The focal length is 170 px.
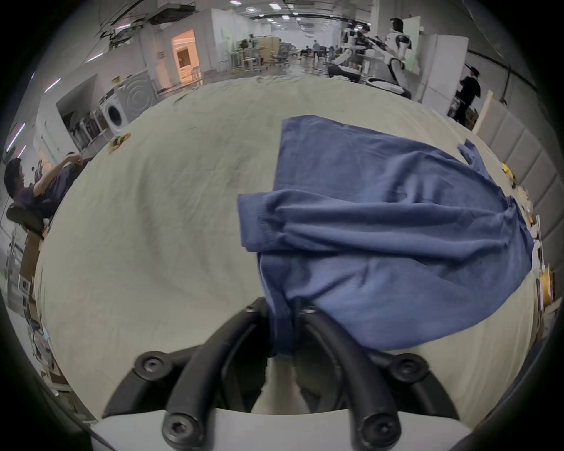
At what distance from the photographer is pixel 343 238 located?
0.365ft

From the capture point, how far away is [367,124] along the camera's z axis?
0.911 feet

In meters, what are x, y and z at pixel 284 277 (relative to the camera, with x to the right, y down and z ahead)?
(0.002, 0.034, 0.110)

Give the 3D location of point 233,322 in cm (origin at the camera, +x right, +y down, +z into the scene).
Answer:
(-2.5, 4.9, 7.4)

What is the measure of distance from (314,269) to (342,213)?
0.045 m

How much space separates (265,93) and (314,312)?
21.41 inches

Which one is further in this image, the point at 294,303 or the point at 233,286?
the point at 233,286

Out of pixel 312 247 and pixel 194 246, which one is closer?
pixel 312 247

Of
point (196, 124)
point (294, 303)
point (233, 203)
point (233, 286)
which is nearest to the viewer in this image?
point (294, 303)

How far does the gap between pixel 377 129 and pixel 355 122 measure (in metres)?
0.047

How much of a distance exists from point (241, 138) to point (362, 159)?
0.185m

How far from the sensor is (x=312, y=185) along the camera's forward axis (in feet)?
0.546

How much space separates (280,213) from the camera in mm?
117

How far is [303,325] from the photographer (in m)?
0.076

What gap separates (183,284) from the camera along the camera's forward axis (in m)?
0.125

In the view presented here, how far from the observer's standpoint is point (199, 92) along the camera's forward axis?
20.49 inches

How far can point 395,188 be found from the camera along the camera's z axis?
0.155m

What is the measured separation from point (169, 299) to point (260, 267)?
93 mm

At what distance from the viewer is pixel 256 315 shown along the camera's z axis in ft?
0.270

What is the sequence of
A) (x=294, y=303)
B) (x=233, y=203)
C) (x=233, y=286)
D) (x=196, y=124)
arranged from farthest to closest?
(x=196, y=124) → (x=233, y=203) → (x=233, y=286) → (x=294, y=303)

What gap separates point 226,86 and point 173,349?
2.661 ft

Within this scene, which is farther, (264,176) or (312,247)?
(264,176)

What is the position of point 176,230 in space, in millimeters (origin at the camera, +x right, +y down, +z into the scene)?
(-112, 4, 154)
